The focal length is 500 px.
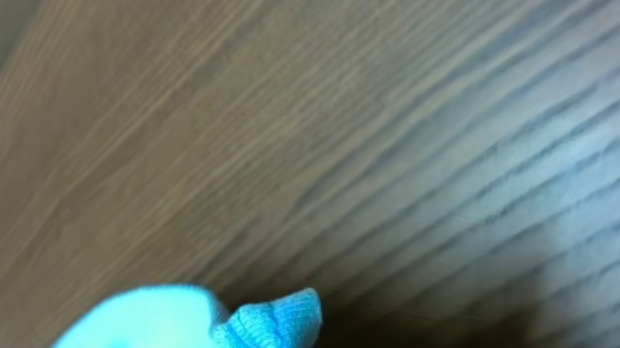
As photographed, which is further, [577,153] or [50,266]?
[50,266]

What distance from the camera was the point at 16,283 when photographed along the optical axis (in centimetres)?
37.8

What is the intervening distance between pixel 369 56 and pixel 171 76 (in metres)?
0.12

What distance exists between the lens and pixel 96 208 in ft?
1.04

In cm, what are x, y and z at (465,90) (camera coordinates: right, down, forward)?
(5.5, -2.9, 18.3)

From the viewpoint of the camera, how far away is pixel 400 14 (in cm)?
20.0

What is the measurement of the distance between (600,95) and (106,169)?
0.27 meters

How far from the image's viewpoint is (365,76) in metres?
0.21

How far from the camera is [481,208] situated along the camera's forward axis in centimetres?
17.7

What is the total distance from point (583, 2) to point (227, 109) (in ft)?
0.51

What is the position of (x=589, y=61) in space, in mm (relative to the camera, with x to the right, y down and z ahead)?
(86, -35, 161)

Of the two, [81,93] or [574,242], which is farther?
[81,93]

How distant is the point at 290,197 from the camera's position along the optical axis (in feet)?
0.74

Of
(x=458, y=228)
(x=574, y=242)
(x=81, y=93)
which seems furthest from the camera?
(x=81, y=93)

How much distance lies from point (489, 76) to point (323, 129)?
0.07 meters

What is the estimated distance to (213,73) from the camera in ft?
0.85

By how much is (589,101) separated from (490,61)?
0.03 meters

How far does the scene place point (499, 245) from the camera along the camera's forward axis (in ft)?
0.56

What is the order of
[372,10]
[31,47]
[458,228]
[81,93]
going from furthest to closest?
[31,47] → [81,93] → [372,10] → [458,228]

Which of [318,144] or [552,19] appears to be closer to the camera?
[552,19]

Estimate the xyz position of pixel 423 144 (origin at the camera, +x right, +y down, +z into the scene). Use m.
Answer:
(0.042, -0.011, 0.191)

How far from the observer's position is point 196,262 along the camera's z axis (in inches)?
10.18

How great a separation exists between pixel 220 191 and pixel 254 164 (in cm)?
2.6
